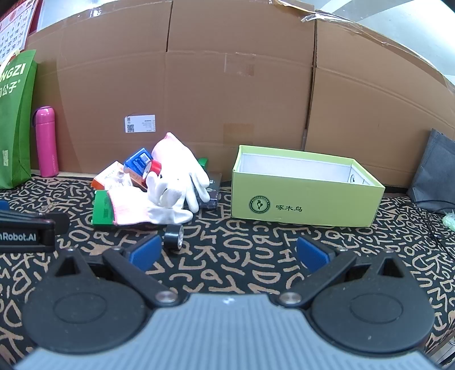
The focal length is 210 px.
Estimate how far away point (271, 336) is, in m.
0.041
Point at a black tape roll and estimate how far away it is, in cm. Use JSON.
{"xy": [173, 241], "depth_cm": 26.3}
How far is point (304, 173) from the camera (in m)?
0.471
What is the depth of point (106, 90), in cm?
41.9
